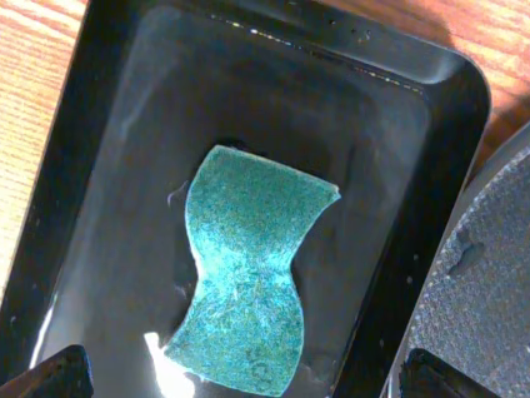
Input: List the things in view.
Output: A teal sponge-like pad, a black tray, a wooden surface, a grey speckled object and two dark gripper tips.
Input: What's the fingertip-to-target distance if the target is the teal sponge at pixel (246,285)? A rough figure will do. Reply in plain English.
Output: That's about 11 centimetres.
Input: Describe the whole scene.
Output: A teal, hourglass-shaped pad that looks like a sponge lies in a black rectangular tray with a few shiny wet-looking spots. The tray rests on a wooden surface, and a dark grey speckled object sits to its right. Dark gripper tips show at the bottom corners.
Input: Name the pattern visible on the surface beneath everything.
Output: Wood grain
